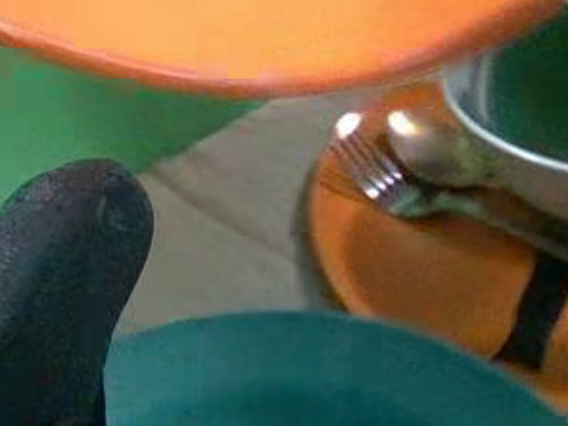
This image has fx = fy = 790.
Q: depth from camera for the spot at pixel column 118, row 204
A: approximately 3.6 inches
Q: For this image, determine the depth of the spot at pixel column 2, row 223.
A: approximately 3.1 inches
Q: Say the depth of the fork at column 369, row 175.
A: approximately 14.5 inches
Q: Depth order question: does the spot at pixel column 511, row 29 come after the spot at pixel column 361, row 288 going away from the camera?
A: no
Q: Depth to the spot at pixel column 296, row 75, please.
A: approximately 4.6 inches
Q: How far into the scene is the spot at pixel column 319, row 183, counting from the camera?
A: approximately 14.9 inches
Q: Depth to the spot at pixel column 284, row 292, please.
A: approximately 13.3 inches
